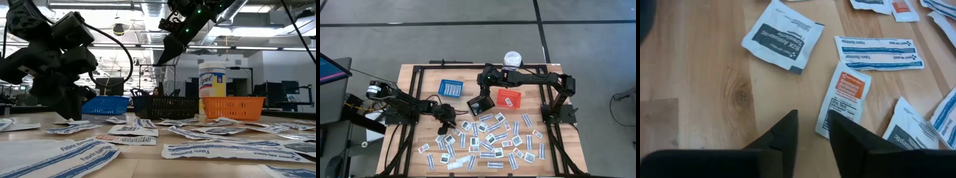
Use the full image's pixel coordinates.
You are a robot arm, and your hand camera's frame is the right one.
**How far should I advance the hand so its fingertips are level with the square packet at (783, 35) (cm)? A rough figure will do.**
4

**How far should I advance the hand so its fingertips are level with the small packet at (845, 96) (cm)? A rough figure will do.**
2

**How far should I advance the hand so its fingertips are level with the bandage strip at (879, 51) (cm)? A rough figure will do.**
6

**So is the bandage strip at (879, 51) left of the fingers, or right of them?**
right

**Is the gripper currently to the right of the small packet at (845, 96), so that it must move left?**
No

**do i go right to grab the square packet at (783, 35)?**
No

